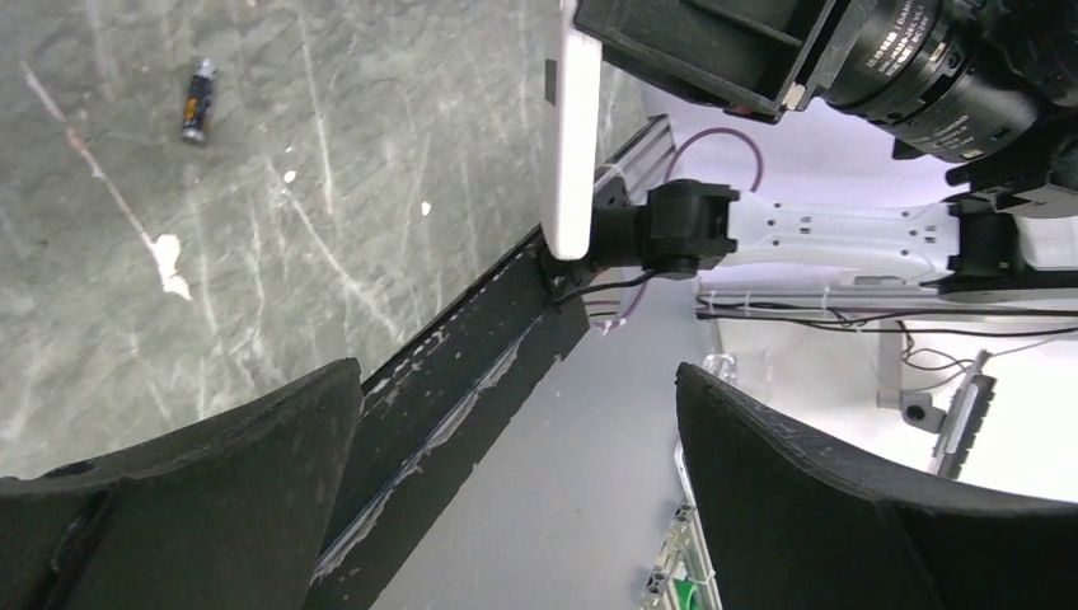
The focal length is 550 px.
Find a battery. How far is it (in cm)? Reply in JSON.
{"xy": [200, 92], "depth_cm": 27.0}
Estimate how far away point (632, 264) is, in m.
0.552
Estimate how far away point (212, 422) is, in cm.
9.8
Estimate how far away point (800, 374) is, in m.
1.100
